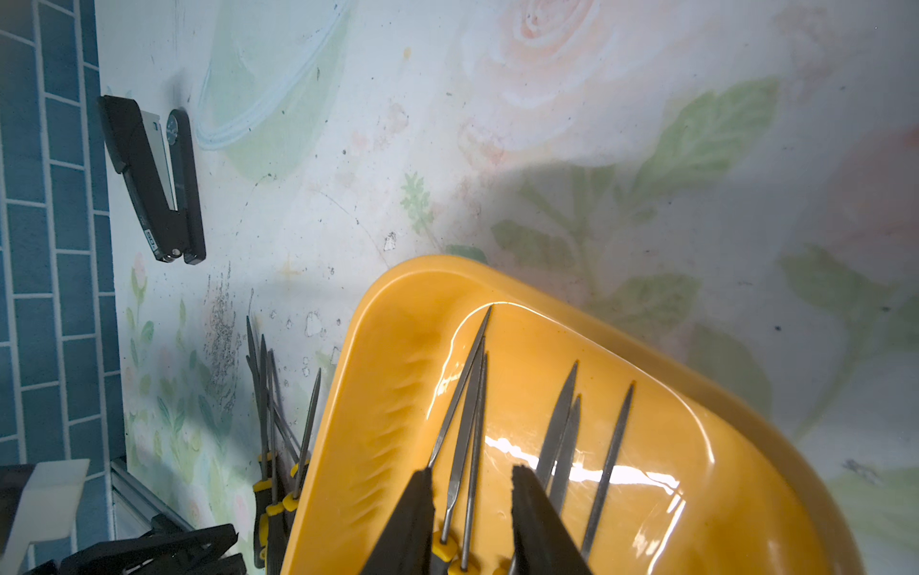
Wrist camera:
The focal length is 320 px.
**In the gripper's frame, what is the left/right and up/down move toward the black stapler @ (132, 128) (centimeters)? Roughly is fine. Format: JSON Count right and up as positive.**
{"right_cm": -32, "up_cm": 8}

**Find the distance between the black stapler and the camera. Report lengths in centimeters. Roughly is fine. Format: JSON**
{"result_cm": 31}

